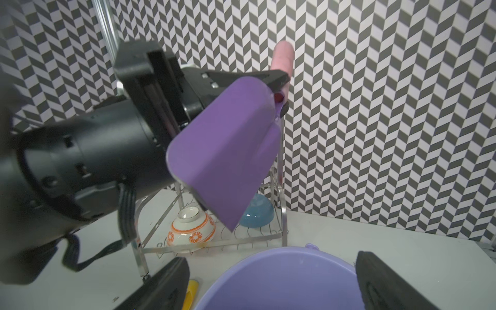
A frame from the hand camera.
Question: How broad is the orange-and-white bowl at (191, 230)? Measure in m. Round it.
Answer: 0.10 meters.

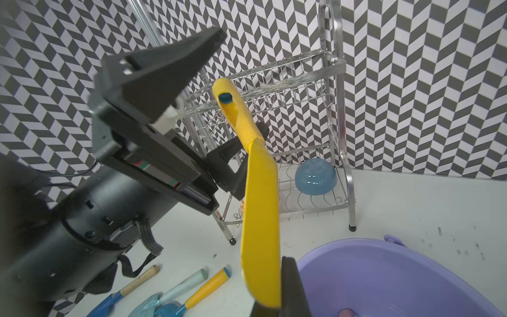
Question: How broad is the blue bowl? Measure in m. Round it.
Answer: 0.10 meters.

